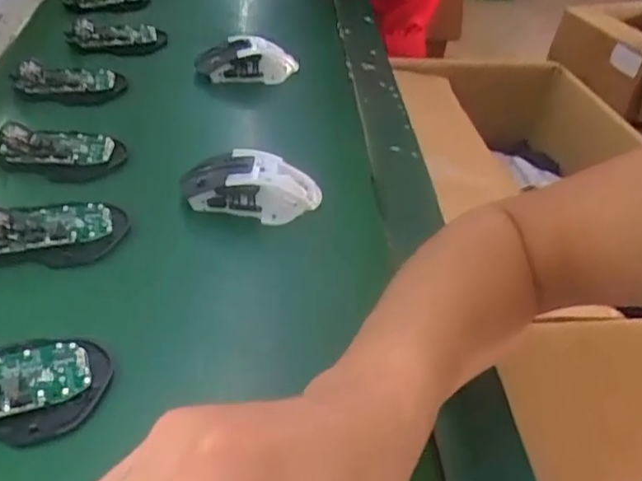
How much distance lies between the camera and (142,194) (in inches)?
22.62

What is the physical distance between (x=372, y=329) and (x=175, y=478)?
15.6 cm

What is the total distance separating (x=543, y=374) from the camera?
0.595 metres

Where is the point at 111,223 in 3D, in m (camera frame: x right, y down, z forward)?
(-0.165, -0.013, 0.491)

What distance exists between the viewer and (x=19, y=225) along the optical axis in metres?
0.465

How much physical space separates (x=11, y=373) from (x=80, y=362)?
40 millimetres

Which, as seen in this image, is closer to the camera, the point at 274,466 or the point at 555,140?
the point at 274,466

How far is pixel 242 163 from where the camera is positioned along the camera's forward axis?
0.510m

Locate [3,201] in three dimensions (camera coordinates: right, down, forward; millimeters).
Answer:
(-279, -35, 543)

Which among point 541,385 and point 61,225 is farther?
point 541,385

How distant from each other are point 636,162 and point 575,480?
38.7 cm

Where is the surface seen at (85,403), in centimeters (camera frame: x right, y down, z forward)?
(-14.0, 9.7, 37.0)

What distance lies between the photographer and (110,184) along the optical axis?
0.544 meters

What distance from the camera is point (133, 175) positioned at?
59.5cm

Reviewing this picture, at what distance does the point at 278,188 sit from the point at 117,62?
34.4cm

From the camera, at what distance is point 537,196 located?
1.249 feet

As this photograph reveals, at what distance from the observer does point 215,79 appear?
0.702m

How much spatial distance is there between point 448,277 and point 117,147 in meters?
0.370

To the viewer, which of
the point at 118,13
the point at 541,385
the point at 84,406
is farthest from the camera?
the point at 118,13

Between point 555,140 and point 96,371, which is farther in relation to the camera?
point 555,140

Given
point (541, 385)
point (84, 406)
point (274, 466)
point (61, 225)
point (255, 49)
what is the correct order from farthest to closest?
point (255, 49), point (541, 385), point (61, 225), point (84, 406), point (274, 466)

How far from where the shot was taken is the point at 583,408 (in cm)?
60.3

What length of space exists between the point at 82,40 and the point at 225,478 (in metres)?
0.698
